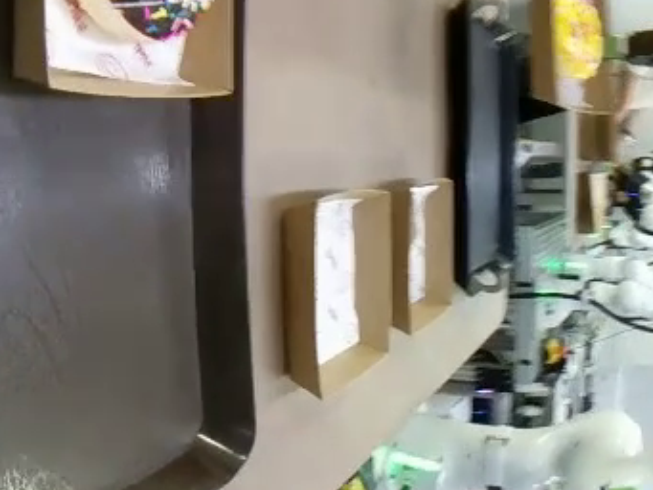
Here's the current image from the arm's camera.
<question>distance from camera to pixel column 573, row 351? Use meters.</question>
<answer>2.87 metres from the camera.</answer>
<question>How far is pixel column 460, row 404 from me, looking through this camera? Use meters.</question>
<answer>Its depth is about 2.56 metres.</answer>
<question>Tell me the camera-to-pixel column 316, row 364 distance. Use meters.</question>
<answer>About 0.49 metres from the camera.</answer>
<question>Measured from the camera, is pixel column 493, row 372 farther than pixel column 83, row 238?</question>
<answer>yes</answer>
